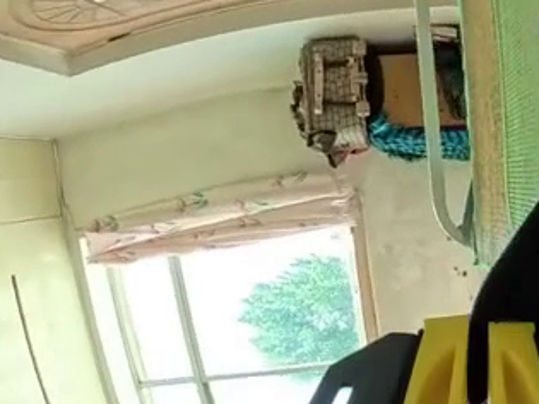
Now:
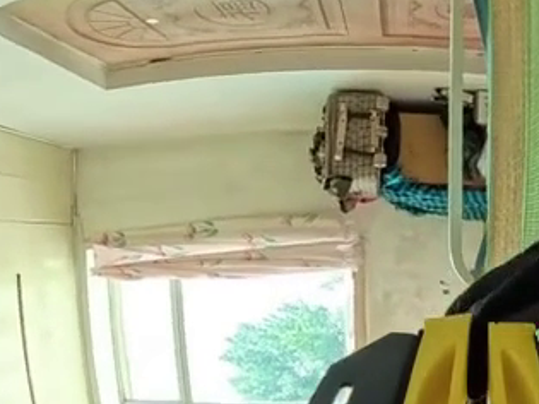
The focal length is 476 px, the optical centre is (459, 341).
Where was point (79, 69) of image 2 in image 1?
[37, 61]
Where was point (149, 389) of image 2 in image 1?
[162, 368]
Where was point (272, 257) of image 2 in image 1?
[267, 221]
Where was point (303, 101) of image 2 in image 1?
[276, 56]
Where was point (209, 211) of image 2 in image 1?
[197, 182]
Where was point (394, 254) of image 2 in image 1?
[392, 203]
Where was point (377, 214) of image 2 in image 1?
[370, 164]
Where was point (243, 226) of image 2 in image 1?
[234, 193]
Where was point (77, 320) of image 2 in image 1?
[81, 311]
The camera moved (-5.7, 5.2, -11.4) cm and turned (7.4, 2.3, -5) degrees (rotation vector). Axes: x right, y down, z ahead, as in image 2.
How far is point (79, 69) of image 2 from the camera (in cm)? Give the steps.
Same point in image 1: (37, 61)
Lens distortion: too large to triangulate
Depth by eye ~ 167.2 cm
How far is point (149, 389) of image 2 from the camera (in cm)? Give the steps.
Same point in image 1: (162, 368)
Lens distortion: too large to triangulate
Depth by eye ~ 362.3 cm
